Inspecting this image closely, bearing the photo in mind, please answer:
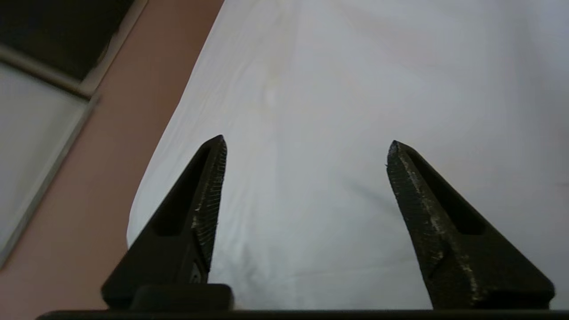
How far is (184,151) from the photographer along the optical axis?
86.8 cm

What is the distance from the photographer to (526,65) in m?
0.237

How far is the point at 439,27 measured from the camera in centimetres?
29.5
